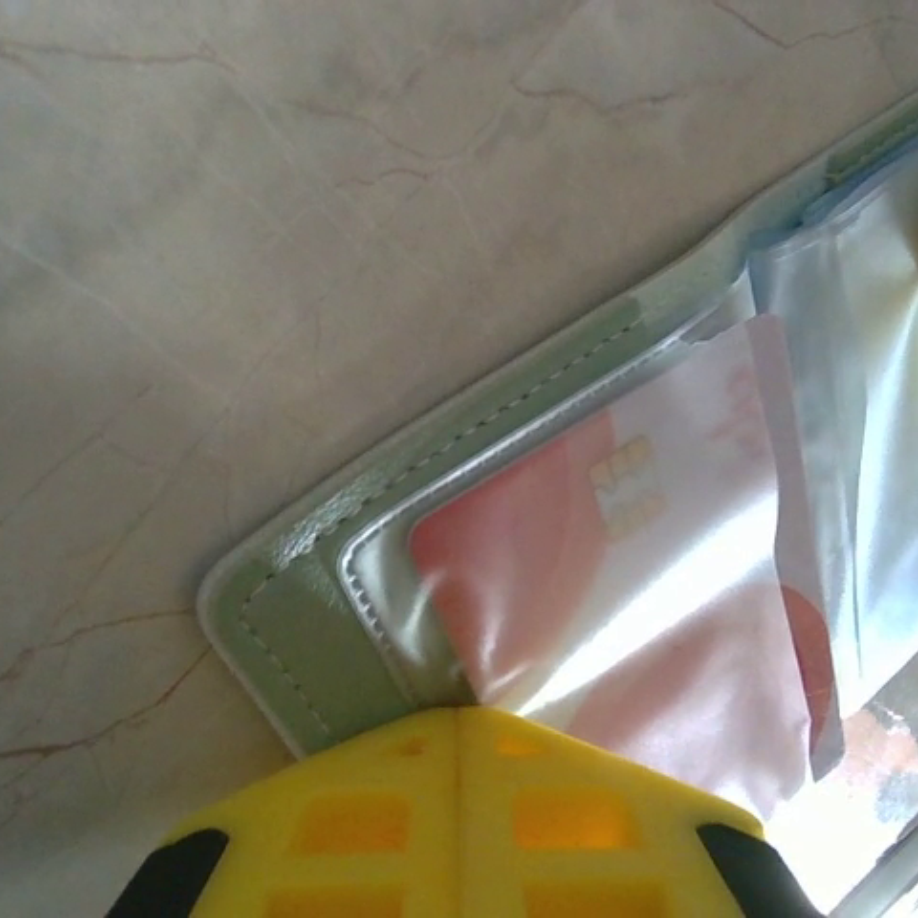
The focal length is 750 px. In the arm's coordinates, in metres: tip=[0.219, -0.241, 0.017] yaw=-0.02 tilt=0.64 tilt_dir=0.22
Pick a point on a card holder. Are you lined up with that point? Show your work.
Card holder: pixel (316, 658)
Where the gripper would land if it went straight down: (440, 730)
Offset right in the image ≈ -0.017 m
Offset up in the image ≈ 0.019 m
Image right, in the arm's axes = (cos(yaw), sin(yaw)) = (cos(-0.02), sin(-0.02)) = (1.000, -0.020)
Image up, in the arm's axes = (-sin(yaw), cos(yaw)) = (0.020, 1.000)
Move = offset right × image right + offset up × image up = -0.017 × (1.000, -0.020) + 0.019 × (0.020, 1.000) = (-0.017, 0.019) m
New position = tip + move = (0.219, -0.241) + (-0.017, 0.019) = (0.202, -0.222) m
Length of the move = √((-0.017)² + 0.019²) = 0.025 m
Lined up (within 0.02 m)? 0.025 ≥ 0.02, so no
